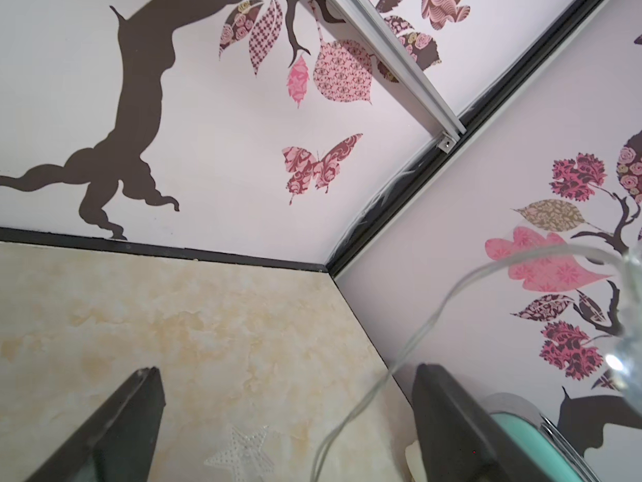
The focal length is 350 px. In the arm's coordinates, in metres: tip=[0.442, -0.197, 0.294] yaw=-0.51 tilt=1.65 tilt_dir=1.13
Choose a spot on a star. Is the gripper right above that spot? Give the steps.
Star: pixel (241, 453)
Going straight down, the gripper lands: below the image
Offset right in the image ~ 0.149 m
Offset up in the image ~ 0.192 m
Image right, in the arm's axes = (cos(yaw), sin(yaw)) = (cos(-0.51), sin(-0.51)) = (0.873, -0.488)
Image up, in the arm's axes = (-sin(yaw), cos(yaw)) = (0.488, 0.873)
Move = offset right * image right + offset up * image up = 0.149 * (0.873, -0.488) + 0.192 * (0.488, 0.873) = (0.224, 0.095) m
Goal = tip + move = (0.442, -0.197) + (0.224, 0.095) = (0.666, -0.102) m
Length of the move = sqrt(0.224**2 + 0.095**2) = 0.243 m
Lined up (within 0.02 m)? 0.243 >= 0.02, so no
